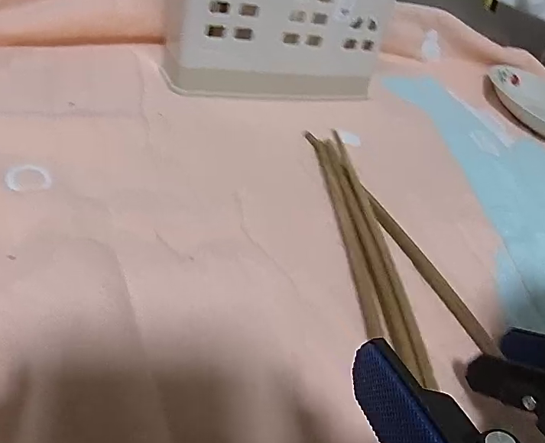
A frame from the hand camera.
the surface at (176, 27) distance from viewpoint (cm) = 33.4
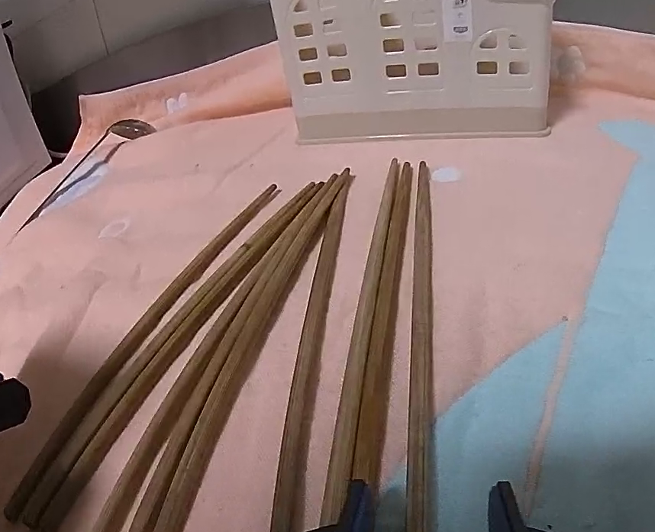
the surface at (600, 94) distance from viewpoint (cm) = 36.7
